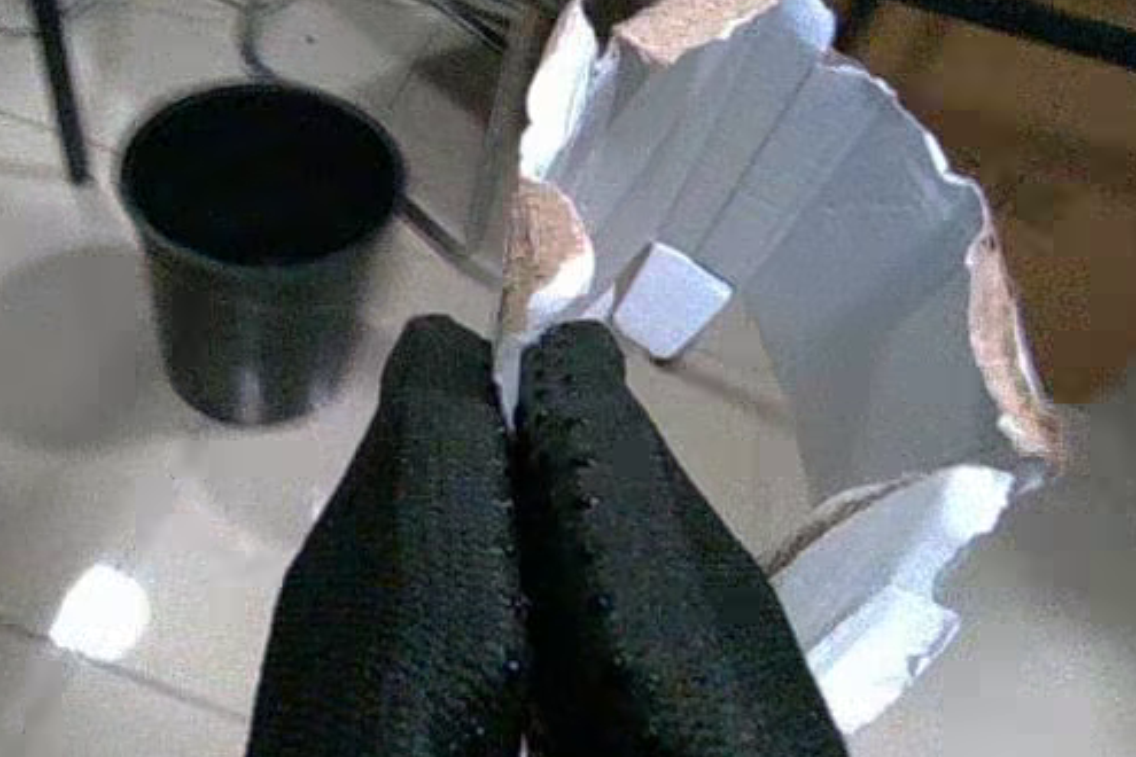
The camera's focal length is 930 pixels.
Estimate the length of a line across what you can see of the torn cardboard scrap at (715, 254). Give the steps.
Physical span ≈ 6.6 cm
Opposite edges: (532, 82), (997, 518)
Span in the image = sqrt((997 - 532)^2 + (518 - 82)^2) = 637 px
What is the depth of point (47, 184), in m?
1.048
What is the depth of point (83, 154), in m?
1.036
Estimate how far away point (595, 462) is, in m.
0.069
